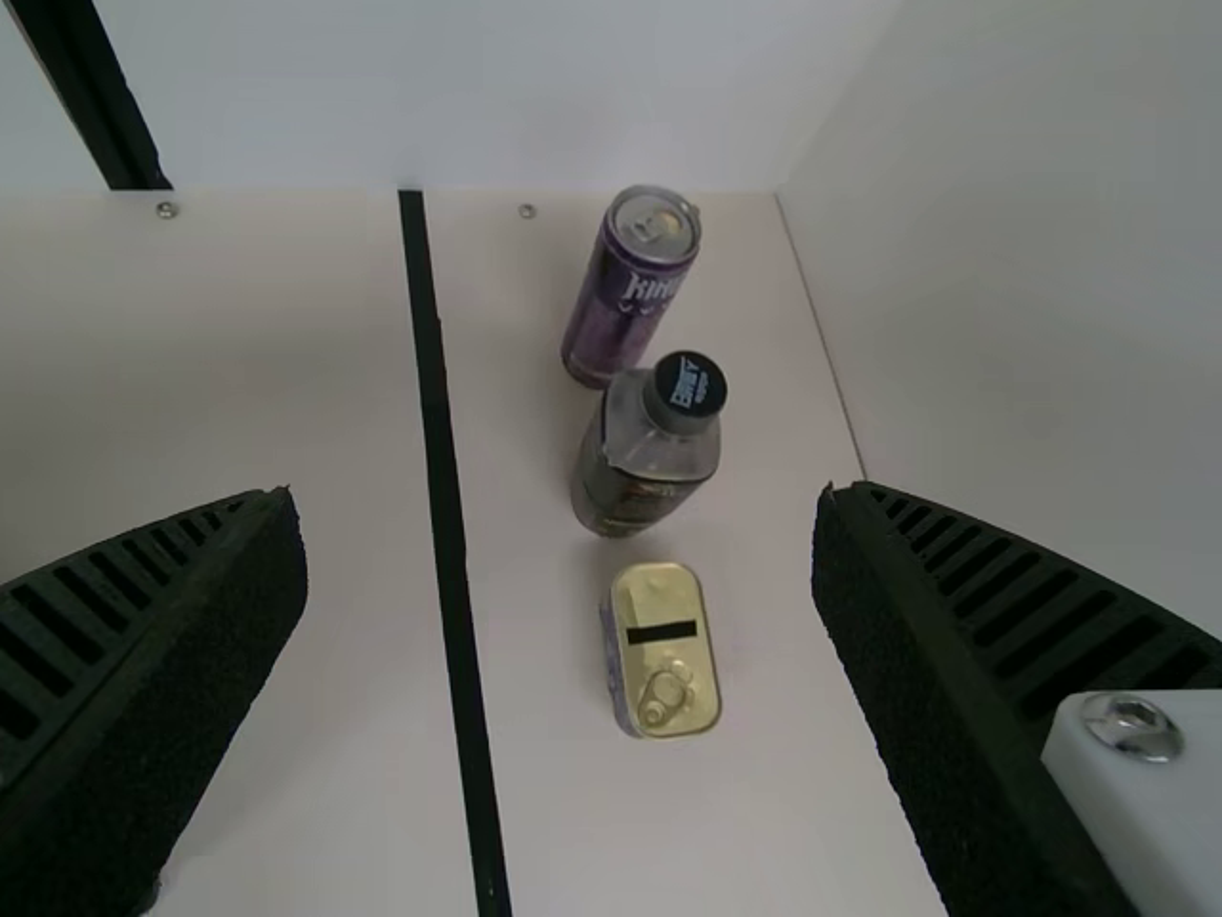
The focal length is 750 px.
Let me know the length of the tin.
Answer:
~9.8 centimetres
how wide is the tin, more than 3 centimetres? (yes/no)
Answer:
yes
